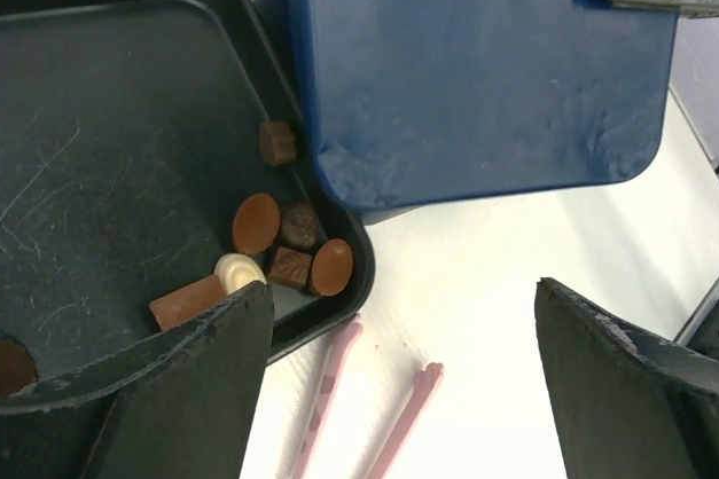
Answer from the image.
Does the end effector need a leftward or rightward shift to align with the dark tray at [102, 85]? left
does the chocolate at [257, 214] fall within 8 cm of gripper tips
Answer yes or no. no
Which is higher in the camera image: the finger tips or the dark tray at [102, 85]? the dark tray at [102, 85]
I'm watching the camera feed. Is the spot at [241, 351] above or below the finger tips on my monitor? below
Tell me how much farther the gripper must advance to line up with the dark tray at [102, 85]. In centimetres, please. 15.6 cm
